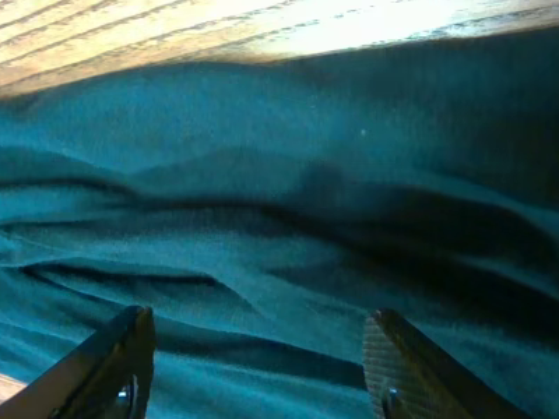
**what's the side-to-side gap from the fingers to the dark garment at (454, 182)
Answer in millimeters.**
54 mm right.

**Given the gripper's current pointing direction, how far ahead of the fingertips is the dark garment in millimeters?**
41 mm.

